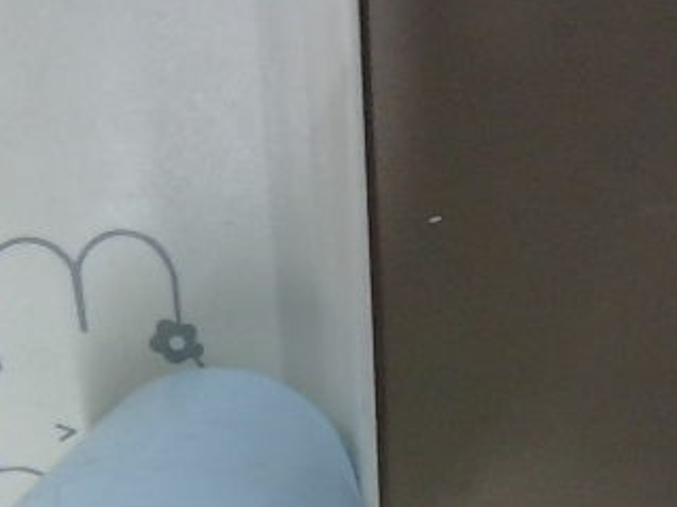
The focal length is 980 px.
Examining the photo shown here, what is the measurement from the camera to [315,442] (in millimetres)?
180

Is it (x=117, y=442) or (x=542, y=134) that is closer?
(x=117, y=442)

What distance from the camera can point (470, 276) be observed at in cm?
20.3

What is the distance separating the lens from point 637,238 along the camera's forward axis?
0.201 metres

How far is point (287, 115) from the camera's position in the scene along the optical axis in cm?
19.3

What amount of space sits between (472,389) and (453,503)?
0.028m

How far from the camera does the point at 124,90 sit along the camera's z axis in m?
0.192

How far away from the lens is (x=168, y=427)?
0.161 meters

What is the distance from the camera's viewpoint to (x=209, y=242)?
7.86 inches

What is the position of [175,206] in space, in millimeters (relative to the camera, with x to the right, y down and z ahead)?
(-33, -9, 198)

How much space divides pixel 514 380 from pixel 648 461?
3.6 centimetres

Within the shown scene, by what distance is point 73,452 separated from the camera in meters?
0.164

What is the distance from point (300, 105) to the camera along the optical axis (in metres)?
0.192

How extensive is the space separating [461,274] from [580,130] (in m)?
0.037

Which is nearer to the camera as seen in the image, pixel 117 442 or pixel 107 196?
pixel 117 442

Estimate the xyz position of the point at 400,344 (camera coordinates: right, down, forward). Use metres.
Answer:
(0.013, 0.019, 0.207)

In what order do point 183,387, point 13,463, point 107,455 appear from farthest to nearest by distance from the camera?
1. point 13,463
2. point 183,387
3. point 107,455

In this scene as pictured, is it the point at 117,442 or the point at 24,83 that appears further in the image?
the point at 24,83

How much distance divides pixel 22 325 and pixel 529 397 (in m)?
0.108

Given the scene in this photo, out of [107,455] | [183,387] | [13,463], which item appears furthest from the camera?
[13,463]

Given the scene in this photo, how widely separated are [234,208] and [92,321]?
3.9cm

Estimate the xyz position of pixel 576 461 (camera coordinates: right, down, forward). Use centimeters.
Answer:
(5.2, 4.6, 21.3)

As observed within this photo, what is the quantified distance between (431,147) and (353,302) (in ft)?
0.114
